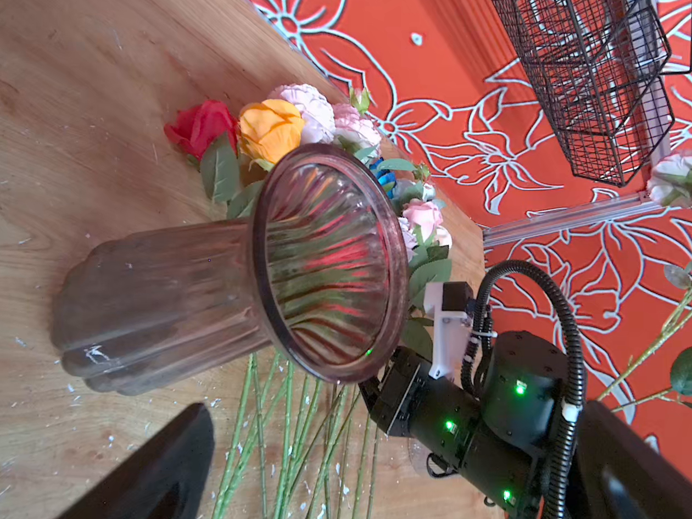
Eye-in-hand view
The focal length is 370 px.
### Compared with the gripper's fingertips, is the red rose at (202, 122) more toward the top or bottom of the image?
top

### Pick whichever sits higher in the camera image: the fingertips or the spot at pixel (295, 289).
the spot at pixel (295, 289)

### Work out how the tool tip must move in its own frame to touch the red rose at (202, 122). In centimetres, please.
16.0 cm to the left; 0.8 cm up; 25.7 cm forward

